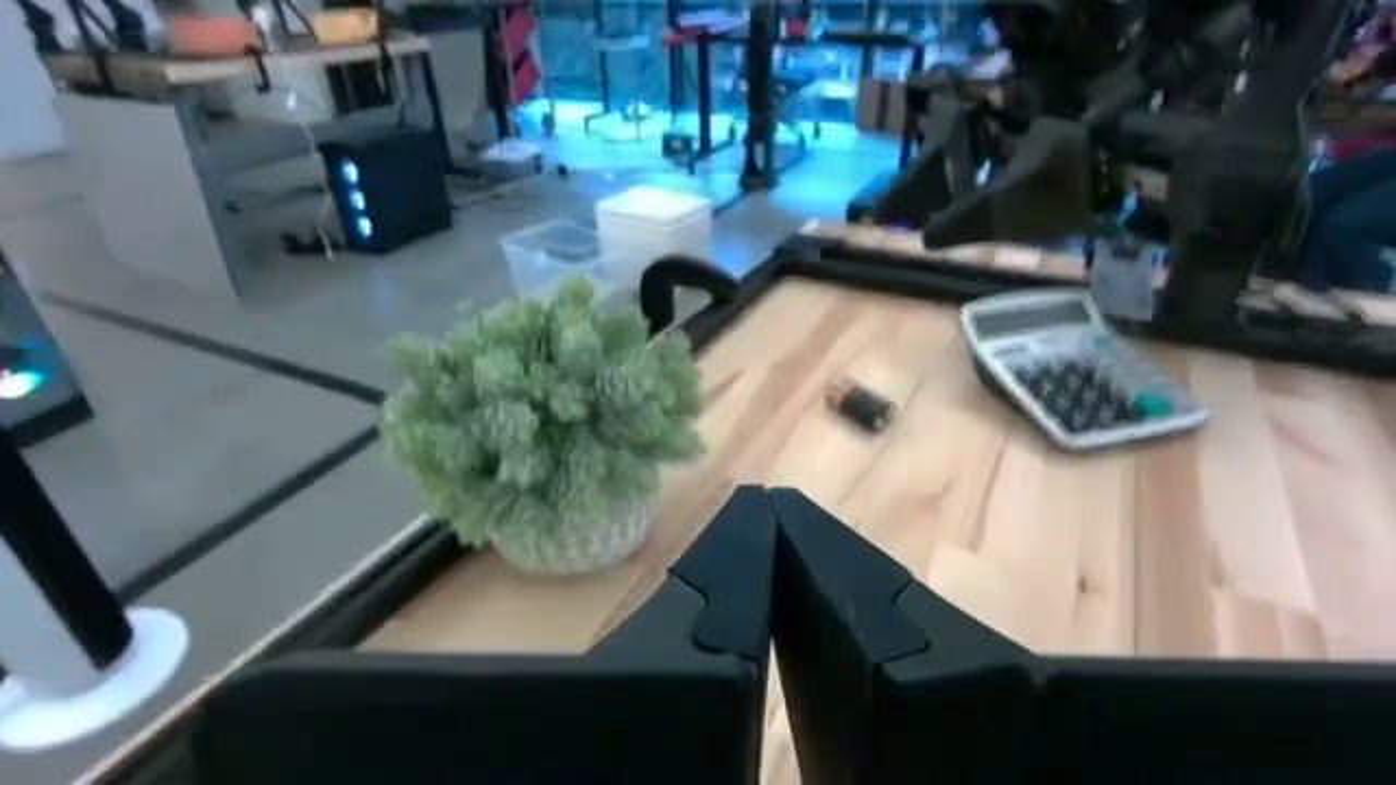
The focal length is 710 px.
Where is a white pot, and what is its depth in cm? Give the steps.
Location: (583, 546)
Opposite edges: (507, 561), (647, 529)
Size in pixels = √((647 - 507)² + (561 - 529)²) = 144 px
Real size ≈ 7.5 cm
Distance = focal length · real size / size in pixels = 710 · 7.5 / 144 = 37.0 cm
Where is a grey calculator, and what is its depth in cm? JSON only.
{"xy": [1063, 369], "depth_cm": 51.5}
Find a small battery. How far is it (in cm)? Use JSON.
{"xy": [851, 400], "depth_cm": 50.3}
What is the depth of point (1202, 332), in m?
0.575
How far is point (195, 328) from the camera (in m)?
2.873
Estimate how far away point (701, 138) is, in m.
4.772
